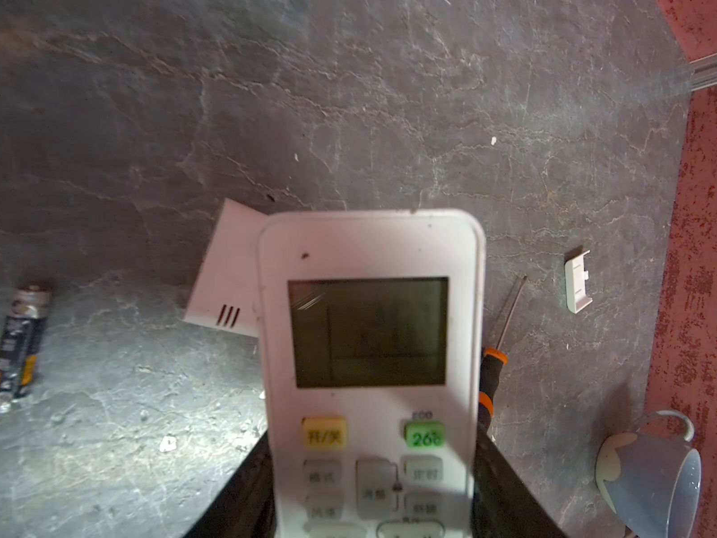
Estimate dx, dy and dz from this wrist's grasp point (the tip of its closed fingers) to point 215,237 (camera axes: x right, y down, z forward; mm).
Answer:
(-66, -63, 42)

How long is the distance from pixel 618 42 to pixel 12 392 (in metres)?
0.561

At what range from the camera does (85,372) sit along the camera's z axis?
5.18 inches

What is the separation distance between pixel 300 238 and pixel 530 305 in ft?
0.940

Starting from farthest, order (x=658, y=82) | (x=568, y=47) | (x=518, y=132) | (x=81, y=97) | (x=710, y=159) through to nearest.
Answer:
(x=710, y=159) > (x=658, y=82) > (x=568, y=47) > (x=518, y=132) > (x=81, y=97)

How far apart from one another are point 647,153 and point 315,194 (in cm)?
49.3

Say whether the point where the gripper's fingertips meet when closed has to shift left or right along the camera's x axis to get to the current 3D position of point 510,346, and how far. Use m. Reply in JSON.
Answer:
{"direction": "right", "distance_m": 0.138}

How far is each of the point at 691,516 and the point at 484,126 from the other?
0.510 meters

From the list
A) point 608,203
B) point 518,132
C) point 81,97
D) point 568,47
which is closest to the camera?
point 81,97

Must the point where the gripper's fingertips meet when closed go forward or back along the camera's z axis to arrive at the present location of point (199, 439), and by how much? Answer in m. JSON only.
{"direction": "forward", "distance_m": 0.060}

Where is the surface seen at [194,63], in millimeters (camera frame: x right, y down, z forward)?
(-75, -88, 142)

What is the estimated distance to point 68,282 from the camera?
5.00 inches

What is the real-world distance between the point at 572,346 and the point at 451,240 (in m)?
0.360

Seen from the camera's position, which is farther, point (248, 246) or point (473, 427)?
point (248, 246)

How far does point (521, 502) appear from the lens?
0.202 feet

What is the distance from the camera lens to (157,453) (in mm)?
146

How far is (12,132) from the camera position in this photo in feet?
0.383

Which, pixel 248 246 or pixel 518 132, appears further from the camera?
pixel 518 132

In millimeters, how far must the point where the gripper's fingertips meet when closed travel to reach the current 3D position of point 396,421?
24

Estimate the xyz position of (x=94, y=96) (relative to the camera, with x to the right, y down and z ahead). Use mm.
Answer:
(-106, -65, 127)

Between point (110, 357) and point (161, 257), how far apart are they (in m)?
0.045

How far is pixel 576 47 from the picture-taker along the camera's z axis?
0.970ft

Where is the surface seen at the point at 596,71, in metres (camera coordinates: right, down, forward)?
(0.262, -0.202, 0.319)

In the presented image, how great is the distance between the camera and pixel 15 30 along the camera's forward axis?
11.5cm

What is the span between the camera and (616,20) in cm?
33.1

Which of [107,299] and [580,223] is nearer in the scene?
[107,299]

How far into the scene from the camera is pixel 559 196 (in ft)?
0.980
